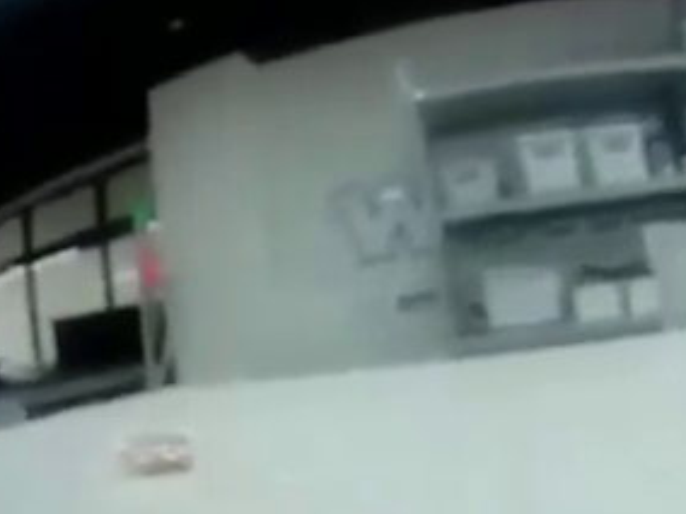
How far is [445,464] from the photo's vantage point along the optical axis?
38.3 centimetres

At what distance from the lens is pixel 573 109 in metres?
2.485

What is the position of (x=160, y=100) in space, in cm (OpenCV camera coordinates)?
(-117.2, -108.0, 316.0)

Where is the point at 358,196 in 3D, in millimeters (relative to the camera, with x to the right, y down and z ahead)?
(94, -345, 2924)

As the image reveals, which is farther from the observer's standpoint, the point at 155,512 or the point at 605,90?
the point at 605,90

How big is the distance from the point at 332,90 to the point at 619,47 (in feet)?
5.935

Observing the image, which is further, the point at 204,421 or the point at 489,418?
the point at 204,421

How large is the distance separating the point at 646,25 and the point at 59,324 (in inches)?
191.98

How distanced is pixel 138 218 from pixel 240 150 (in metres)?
1.371

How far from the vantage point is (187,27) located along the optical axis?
271.8cm

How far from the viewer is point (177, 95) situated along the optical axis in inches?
123.23

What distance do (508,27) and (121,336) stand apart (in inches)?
134.79

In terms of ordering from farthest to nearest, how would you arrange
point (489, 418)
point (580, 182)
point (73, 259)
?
1. point (73, 259)
2. point (580, 182)
3. point (489, 418)

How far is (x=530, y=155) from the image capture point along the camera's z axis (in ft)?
6.782

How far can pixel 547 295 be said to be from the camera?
2.250m

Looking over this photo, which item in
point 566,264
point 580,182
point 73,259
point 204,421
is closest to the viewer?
point 204,421

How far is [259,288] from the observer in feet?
9.436

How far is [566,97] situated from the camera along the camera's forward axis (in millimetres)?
2331

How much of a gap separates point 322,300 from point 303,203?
578 mm

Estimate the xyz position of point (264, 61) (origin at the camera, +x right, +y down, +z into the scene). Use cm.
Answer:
(-47.2, -129.0, 315.8)

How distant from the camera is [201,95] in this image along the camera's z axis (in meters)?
3.091

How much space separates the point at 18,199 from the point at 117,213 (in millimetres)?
1127
